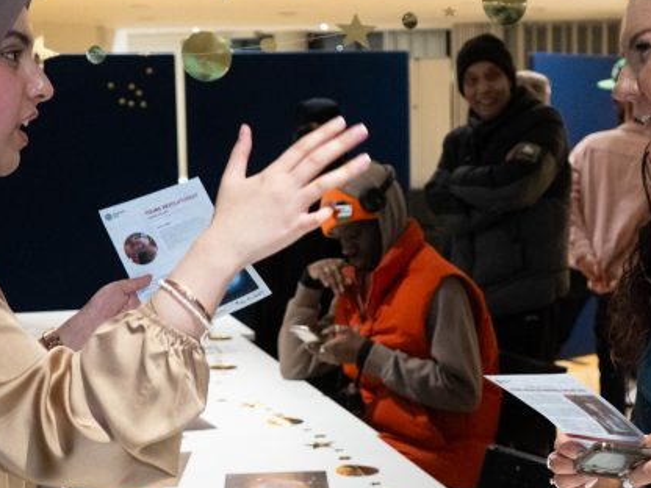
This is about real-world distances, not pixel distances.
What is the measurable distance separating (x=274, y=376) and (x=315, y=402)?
50 centimetres

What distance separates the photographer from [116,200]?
19.2 feet

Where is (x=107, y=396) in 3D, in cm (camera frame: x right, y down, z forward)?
(-22, 16, 126)

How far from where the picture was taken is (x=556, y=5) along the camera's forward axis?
44.8 ft

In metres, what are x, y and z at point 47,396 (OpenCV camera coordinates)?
(-0.29, 0.16, 1.28)

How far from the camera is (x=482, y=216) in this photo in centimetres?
523

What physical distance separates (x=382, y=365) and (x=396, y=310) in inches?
7.7

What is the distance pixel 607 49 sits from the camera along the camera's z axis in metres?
15.9

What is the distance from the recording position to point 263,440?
316cm

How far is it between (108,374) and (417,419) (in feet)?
7.14

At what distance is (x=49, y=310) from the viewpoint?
6.01 metres

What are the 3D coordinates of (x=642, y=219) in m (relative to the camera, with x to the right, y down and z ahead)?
(0.53, -0.04, 2.03)

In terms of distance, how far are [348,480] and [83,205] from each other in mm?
3533

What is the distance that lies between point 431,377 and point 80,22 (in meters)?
11.8

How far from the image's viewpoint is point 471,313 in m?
3.44

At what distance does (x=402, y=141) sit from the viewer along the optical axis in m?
6.10

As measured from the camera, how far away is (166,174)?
600 centimetres

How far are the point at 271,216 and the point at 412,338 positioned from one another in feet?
6.96
